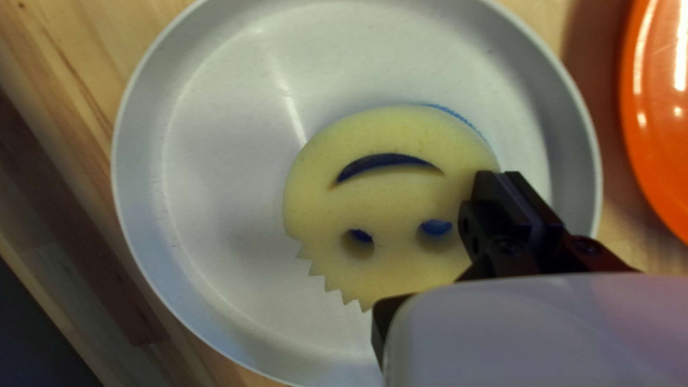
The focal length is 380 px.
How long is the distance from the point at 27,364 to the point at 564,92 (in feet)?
1.556

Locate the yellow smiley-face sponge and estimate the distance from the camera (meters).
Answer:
(373, 193), 0.162 meters

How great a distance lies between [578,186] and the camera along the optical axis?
189mm

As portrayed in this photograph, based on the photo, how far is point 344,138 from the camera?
154mm

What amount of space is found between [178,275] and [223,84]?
0.403ft

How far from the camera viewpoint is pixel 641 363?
62 mm

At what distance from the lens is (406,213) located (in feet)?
0.540

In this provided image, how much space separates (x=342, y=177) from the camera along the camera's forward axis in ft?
0.537

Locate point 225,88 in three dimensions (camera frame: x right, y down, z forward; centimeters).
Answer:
(-6.1, -5.9, 19.9)

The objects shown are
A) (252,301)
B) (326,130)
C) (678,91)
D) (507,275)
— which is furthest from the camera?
(252,301)

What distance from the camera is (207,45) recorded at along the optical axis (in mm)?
186

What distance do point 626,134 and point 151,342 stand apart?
32.1cm

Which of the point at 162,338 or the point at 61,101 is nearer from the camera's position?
the point at 61,101

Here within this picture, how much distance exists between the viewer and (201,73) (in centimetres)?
19.6

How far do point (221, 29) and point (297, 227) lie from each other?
10.1 cm

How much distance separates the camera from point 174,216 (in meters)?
0.233

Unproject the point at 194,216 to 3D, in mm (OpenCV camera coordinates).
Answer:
(-90, 9, 232)

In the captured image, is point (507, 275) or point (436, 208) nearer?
point (507, 275)
